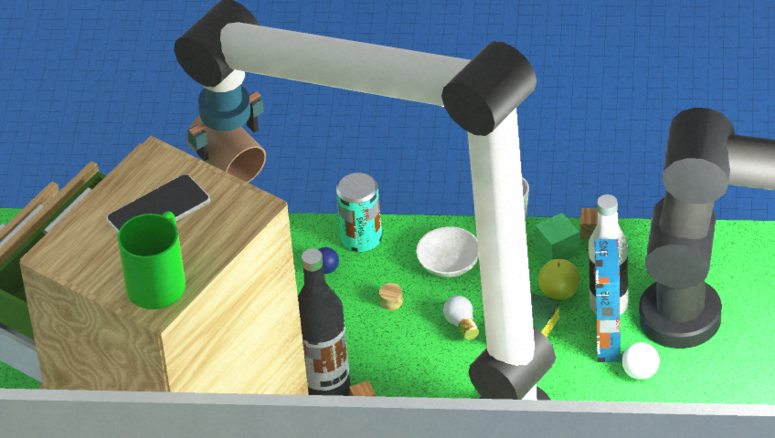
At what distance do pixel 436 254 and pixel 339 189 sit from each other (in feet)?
0.63

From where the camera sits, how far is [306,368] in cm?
535.6

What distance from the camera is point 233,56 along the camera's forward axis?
514.3cm

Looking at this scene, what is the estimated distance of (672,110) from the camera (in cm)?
668.1

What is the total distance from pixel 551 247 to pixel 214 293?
30.61 inches

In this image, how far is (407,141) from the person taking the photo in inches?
262.40

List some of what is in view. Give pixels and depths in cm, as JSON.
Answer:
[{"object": "can", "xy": [359, 212], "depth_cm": 555.8}, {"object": "ball", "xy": [641, 360], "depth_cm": 537.3}]

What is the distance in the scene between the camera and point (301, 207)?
656.2 cm

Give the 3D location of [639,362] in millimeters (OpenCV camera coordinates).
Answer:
(383, 219, 5373)

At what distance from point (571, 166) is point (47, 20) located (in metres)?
1.11

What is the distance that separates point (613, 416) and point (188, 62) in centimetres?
85.9

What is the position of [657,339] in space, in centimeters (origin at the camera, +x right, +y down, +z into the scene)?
(41.7, 18.7, 545.1)

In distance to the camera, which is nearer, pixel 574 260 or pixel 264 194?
pixel 264 194

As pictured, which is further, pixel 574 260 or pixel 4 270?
pixel 574 260

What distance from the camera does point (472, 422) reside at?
4.88 meters

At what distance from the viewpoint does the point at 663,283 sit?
17.585ft

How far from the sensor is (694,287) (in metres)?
5.39

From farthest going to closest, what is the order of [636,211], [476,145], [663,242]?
1. [636,211]
2. [663,242]
3. [476,145]
